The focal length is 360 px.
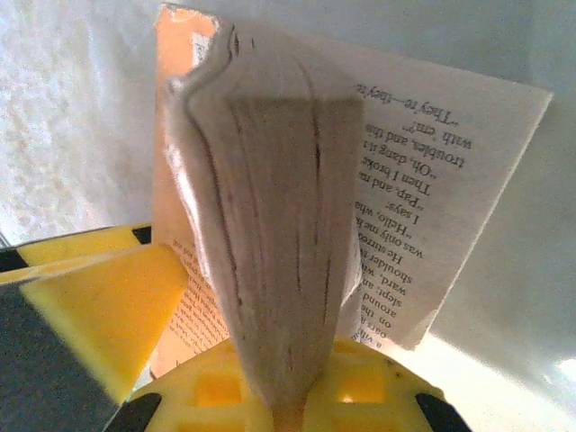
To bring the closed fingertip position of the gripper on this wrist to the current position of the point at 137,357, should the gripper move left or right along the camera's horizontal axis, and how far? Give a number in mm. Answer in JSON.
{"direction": "left", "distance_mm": 39}

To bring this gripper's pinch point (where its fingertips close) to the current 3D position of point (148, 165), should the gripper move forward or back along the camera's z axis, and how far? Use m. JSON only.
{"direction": "forward", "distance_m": 0.075}

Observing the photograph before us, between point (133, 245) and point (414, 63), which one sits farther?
point (133, 245)

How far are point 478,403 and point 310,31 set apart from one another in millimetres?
112

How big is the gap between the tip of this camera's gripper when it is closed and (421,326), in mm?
37

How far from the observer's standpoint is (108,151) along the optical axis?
0.626ft

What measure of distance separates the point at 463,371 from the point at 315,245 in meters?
0.07

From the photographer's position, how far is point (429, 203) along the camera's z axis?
0.09 metres

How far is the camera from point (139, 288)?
0.10 metres

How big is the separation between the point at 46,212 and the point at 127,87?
0.18 metres

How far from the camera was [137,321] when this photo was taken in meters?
0.09

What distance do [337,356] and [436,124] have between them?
58 mm

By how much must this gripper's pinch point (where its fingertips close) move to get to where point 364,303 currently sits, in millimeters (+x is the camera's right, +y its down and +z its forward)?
(22, -10, 12)

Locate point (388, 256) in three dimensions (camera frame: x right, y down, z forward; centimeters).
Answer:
(2.8, 1.0, 9.8)

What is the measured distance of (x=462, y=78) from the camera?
0.255 feet

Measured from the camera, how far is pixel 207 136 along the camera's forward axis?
0.164 feet

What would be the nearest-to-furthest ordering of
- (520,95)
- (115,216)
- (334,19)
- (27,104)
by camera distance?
(520,95) < (334,19) < (115,216) < (27,104)

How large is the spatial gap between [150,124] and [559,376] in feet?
0.55

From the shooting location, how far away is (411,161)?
0.288 feet

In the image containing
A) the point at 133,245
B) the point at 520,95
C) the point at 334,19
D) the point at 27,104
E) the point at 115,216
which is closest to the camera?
the point at 520,95

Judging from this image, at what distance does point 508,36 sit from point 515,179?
2.9cm

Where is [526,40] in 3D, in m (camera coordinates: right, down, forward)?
(0.047, -0.035, 0.069)

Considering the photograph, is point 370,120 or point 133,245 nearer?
point 370,120

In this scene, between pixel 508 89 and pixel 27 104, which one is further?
pixel 27 104

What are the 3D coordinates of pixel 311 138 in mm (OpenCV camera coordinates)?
(4, -13, 58)

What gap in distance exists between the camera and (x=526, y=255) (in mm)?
79

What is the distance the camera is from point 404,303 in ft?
0.32
